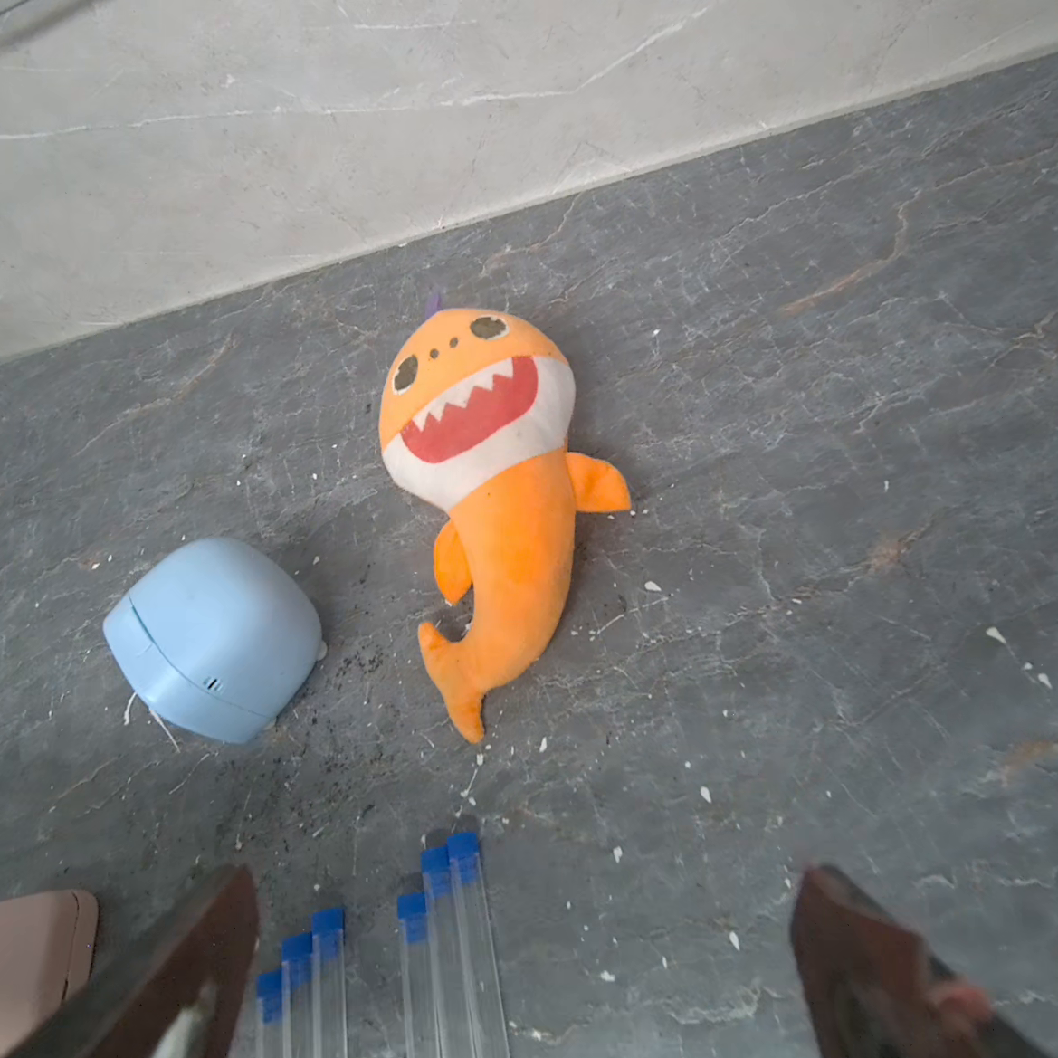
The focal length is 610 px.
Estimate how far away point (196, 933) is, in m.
0.074
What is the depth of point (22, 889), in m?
0.392
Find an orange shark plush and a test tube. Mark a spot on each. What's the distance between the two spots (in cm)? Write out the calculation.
Orange shark plush: at (481, 382), depth ≈ 32.7 cm
Test tube: at (463, 846), depth ≈ 30.9 cm
Gap in the image plane ≈ 22.5 cm
Depth gap = 32.7 - 30.9 = 1.8 cm
Total distance = √(gap in the image plane² + depth gap²) = √(22.5² + 1.8²) = 22.6 cm
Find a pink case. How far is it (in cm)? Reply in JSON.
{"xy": [23, 967], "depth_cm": 33.5}
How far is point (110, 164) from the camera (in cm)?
53.1
